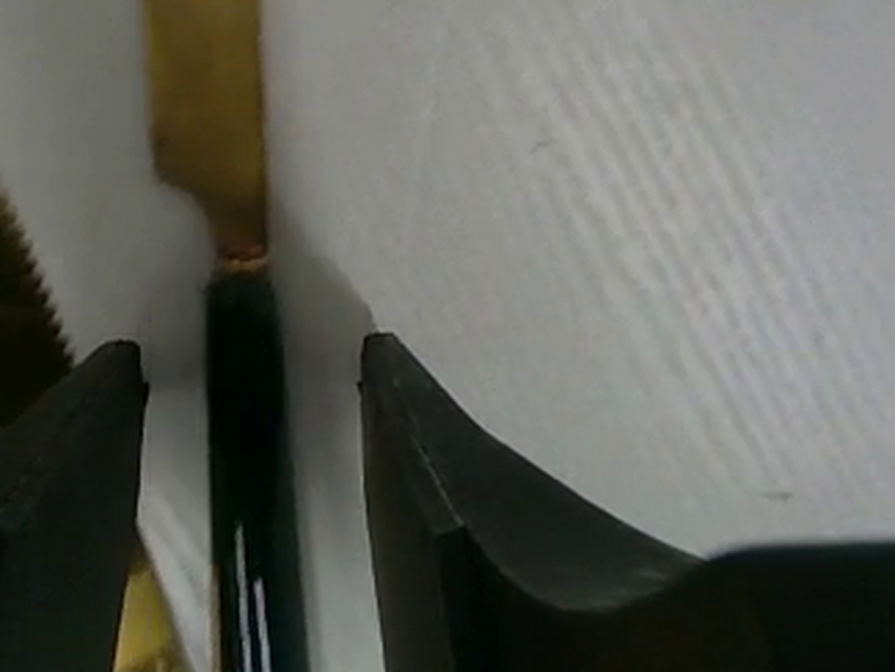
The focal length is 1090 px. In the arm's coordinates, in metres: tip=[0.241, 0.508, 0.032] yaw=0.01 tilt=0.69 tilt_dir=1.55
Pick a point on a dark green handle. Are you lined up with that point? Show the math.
Dark green handle: at (262, 623)
Where the gripper would land, going straight down: (250, 360)
Gap right in the image: about 0.001 m
Gap up in the image: about -0.038 m
Image right, in the arm's axes = (cos(yaw), sin(yaw)) = (cos(0.01), sin(0.01)) = (1.000, 0.010)
Image up, in the arm's axes = (-sin(yaw), cos(yaw)) = (-0.010, 1.000)
Move = gap right * image right + gap up * image up = 0.001 * (1.000, 0.010) + (-0.038) * (-0.010, 1.000) = (0.001, -0.038) m
Target = tip + move = (0.241, 0.508) + (0.001, -0.038) = (0.242, 0.470) m
Distance to move = sqrt(0.001^2 + (-0.038)^2) = 0.038 m
Lined up (within 0.02 m)? 0.038 >= 0.02, so no
